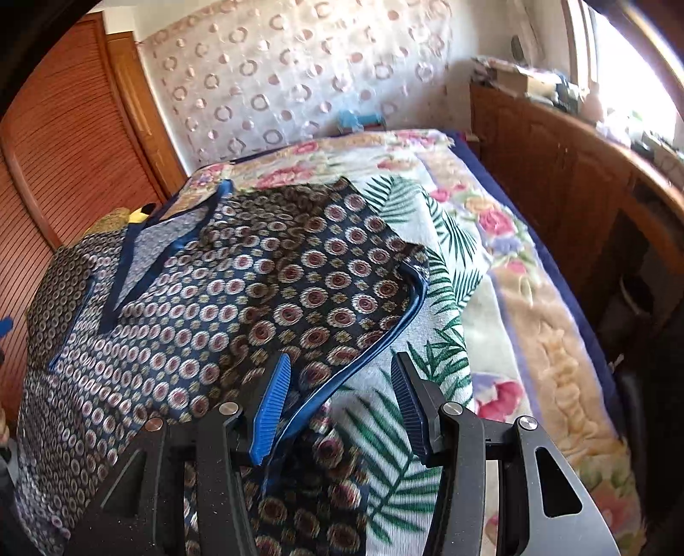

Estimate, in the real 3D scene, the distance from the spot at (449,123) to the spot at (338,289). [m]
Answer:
2.015 m
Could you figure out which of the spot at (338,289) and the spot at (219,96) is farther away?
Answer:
the spot at (219,96)
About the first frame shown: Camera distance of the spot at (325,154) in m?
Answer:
1.077 m
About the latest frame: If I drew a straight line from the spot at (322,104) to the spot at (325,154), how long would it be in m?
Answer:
0.865 m
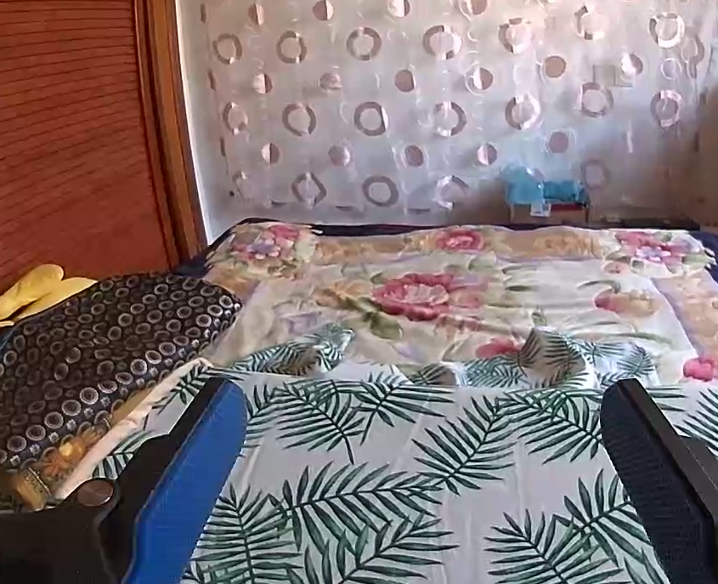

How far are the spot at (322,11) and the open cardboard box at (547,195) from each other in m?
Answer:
1.154 m
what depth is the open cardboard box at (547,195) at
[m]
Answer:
1.871 m
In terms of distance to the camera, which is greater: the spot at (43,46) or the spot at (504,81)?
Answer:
the spot at (504,81)
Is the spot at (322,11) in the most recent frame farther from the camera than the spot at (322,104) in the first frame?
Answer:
yep
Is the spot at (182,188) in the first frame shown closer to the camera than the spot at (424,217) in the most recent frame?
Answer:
yep
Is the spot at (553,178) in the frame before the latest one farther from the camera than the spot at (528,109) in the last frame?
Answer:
nope
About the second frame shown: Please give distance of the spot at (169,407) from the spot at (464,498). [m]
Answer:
0.263 m
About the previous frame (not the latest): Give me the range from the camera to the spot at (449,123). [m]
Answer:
1.540 m
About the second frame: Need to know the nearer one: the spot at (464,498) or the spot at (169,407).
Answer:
the spot at (464,498)
